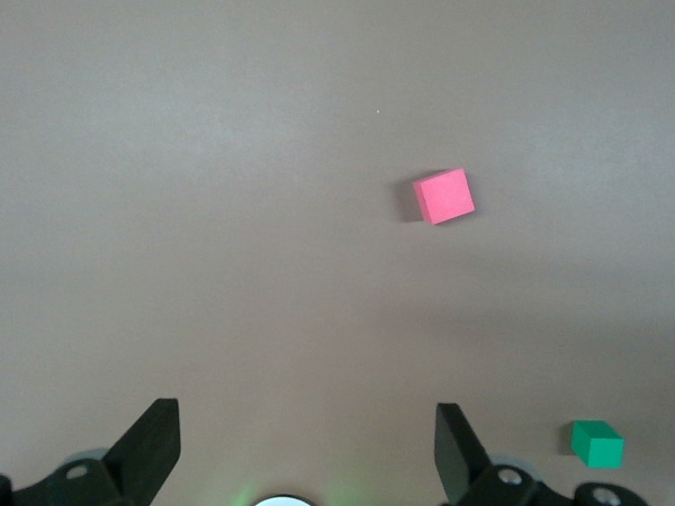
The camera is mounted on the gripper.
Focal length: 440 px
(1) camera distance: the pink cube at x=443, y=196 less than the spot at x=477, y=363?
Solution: Yes.
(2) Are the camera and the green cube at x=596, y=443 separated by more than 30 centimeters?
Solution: Yes.
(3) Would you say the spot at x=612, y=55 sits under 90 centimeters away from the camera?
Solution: Yes.
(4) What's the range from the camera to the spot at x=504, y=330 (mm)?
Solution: About 669 millimeters.
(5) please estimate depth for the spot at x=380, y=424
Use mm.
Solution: About 699 millimeters.
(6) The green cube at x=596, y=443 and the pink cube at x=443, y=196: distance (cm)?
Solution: About 44.3 centimeters.
